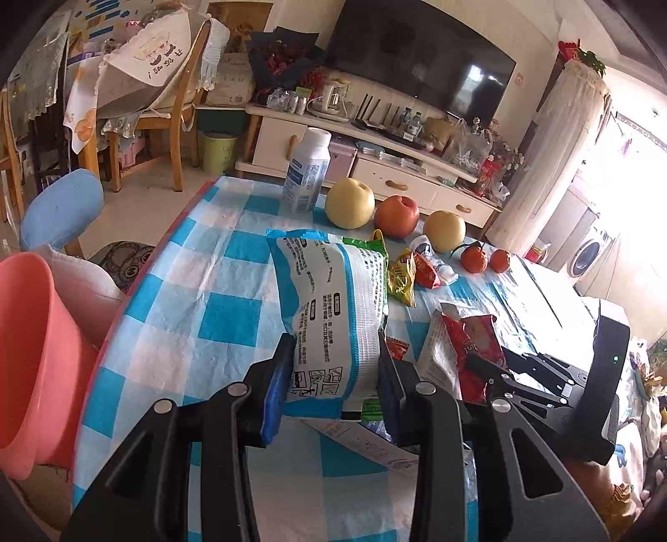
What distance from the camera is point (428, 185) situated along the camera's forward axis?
56.21 inches

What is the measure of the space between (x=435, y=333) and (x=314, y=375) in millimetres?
219

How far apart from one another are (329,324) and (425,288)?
0.289 m

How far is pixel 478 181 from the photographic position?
4.779 feet

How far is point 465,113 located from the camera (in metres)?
1.326

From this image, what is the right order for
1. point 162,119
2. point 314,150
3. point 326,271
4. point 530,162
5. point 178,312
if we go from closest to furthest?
1. point 326,271
2. point 178,312
3. point 314,150
4. point 162,119
5. point 530,162

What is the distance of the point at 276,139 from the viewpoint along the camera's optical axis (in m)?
1.184

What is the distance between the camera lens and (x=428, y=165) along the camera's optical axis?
1397 millimetres

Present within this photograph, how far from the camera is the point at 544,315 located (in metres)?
0.431

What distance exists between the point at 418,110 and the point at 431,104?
10.4cm

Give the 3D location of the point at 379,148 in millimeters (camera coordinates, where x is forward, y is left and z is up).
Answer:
(1338, -255, 738)

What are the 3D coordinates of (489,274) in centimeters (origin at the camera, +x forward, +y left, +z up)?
(46.7, -32.2, 0.4)

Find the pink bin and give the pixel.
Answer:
(38,355)

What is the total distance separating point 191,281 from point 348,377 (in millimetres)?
217

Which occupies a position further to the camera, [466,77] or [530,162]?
[530,162]

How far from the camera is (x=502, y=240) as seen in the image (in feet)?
5.334

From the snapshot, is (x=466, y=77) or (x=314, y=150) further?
(x=466, y=77)

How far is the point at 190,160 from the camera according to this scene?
133.5 cm
